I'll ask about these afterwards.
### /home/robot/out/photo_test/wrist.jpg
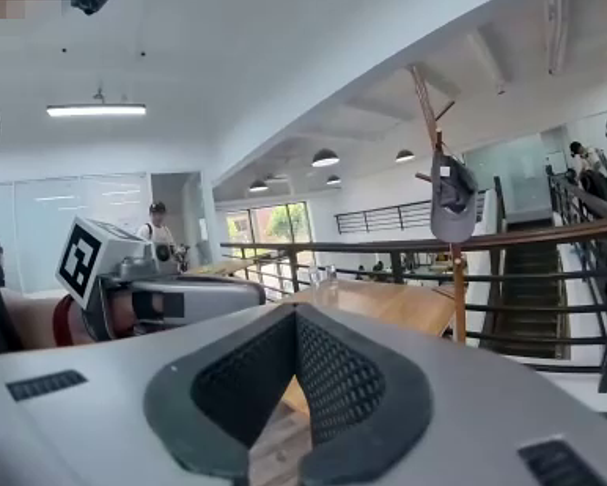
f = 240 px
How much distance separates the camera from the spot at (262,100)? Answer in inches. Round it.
92 inches.

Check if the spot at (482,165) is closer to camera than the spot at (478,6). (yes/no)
No.

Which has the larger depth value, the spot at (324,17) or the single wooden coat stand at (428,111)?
The spot at (324,17).

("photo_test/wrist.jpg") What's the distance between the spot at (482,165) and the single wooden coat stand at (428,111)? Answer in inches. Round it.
289 inches.

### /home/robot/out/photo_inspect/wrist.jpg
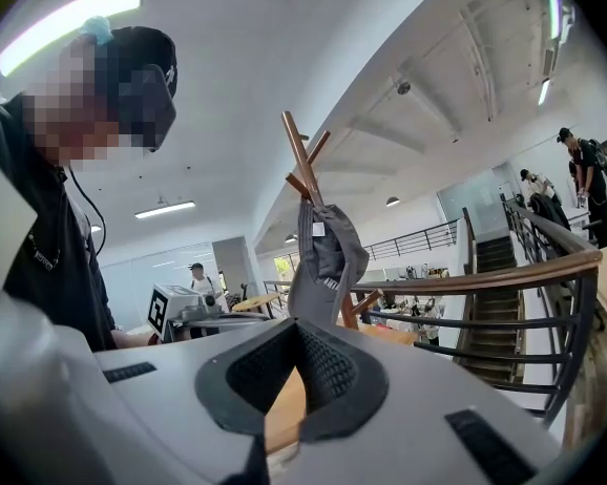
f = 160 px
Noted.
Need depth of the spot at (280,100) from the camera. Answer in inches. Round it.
59 inches.

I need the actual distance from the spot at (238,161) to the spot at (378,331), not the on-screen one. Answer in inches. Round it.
145 inches.

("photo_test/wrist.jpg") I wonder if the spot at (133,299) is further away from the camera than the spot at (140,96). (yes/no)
No.

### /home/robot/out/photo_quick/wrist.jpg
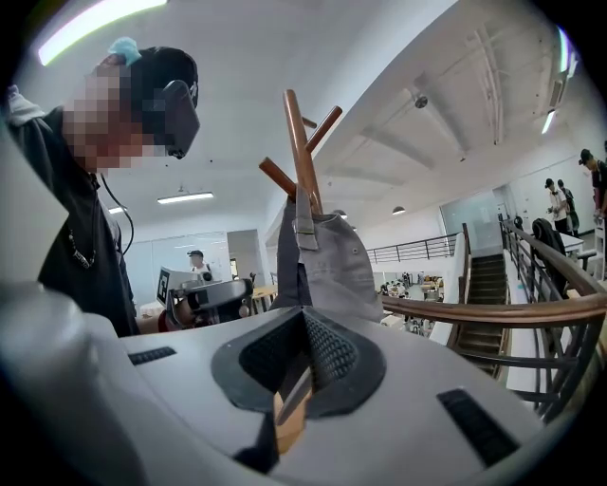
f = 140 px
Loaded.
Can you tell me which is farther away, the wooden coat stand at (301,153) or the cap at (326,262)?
The wooden coat stand.

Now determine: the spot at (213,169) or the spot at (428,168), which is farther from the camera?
The spot at (428,168).

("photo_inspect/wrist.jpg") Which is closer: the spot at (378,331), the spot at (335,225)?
The spot at (335,225).

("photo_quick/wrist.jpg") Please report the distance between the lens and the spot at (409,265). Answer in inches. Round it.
223 inches.

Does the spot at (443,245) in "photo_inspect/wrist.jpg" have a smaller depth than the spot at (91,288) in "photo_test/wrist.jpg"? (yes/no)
No.

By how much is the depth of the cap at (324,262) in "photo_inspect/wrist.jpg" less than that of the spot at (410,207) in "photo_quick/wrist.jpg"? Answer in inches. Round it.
201 inches.

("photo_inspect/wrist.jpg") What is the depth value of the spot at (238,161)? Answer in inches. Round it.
121 inches.

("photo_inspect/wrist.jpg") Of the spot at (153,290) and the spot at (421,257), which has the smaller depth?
The spot at (153,290).

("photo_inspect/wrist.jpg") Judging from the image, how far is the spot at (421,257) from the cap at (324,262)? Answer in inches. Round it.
283 inches.

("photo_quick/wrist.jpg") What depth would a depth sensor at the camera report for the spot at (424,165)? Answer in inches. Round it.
150 inches.

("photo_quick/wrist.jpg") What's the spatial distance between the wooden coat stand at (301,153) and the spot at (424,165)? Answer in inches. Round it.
238 inches.

